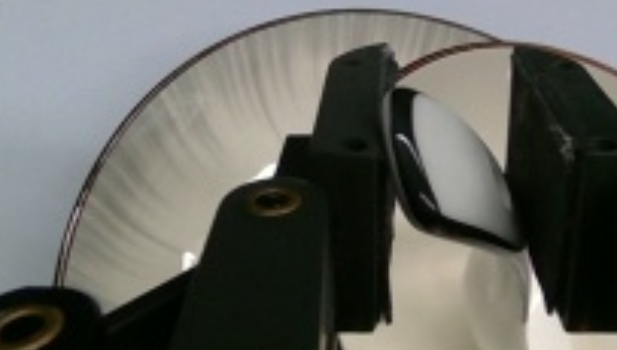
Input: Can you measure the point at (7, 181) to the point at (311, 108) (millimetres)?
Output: 86
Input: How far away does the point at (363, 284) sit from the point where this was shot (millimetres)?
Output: 85
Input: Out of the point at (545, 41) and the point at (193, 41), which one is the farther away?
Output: point at (545, 41)
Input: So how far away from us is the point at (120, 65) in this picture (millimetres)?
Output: 215
